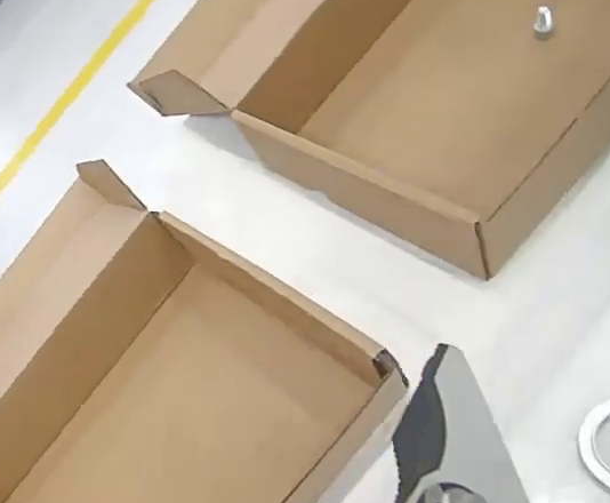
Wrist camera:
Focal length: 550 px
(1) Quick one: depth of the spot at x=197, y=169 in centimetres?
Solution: 52.1
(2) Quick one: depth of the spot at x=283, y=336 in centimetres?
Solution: 39.8
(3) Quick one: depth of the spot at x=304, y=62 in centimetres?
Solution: 46.7
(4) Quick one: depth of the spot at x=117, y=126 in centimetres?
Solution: 177.3
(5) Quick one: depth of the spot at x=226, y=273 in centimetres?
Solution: 41.4
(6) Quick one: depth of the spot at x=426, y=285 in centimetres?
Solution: 38.8
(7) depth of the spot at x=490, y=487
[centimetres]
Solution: 9.5
